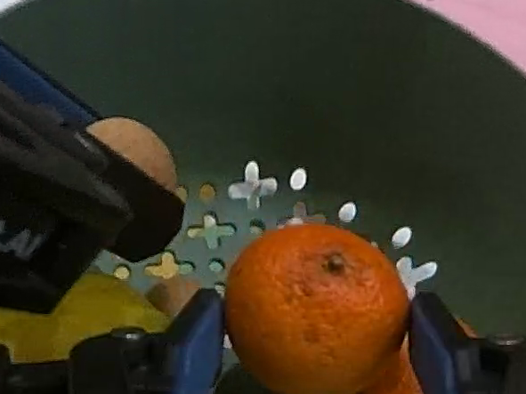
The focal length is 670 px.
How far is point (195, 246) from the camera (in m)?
0.223
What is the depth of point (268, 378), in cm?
13.3
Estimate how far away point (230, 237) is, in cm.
22.8
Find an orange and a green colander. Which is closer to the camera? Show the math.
Orange: at (316, 306), depth ≈ 12.9 cm
Green colander: at (301, 93), depth ≈ 21.8 cm
Depths: 12.9 < 21.8
Answer: orange
